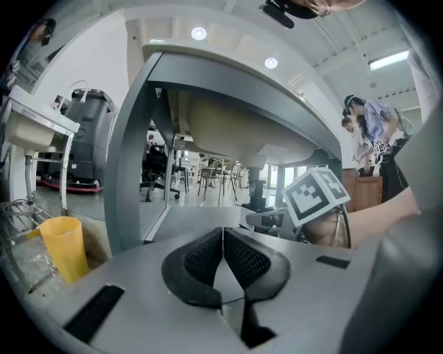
viewer distance to the spot at (175, 157) (metres): 1.068
the spot at (299, 153) depth (from camera) (metres): 0.300
sensor-to-spot at (266, 160) distance (metres): 0.375
the spot at (260, 210) compared to the spot at (184, 126), nearer: spot at (260, 210)
